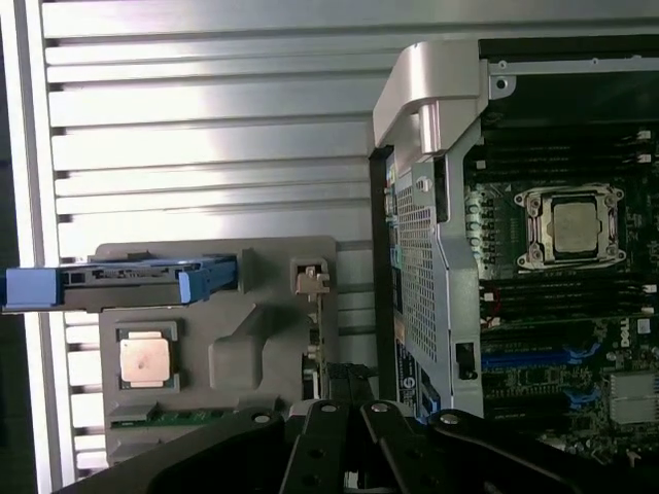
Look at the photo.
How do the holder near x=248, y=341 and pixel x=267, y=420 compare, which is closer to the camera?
Pixel x=267, y=420
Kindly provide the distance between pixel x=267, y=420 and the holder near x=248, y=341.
~141 millimeters
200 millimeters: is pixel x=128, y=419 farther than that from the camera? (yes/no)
Yes
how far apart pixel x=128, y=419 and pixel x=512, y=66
~386 millimeters
